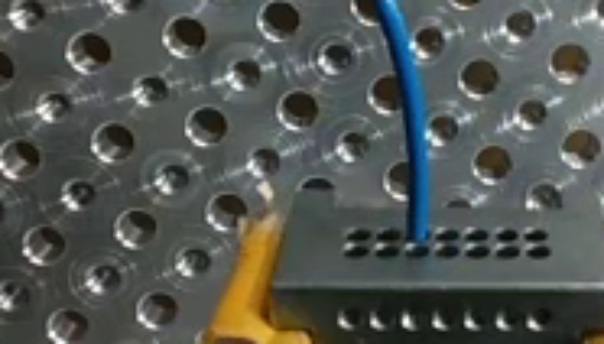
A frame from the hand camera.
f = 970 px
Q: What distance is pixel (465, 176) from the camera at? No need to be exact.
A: ~22 cm
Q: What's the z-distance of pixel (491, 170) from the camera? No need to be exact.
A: ~22 cm
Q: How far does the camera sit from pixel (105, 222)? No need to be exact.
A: ~22 cm
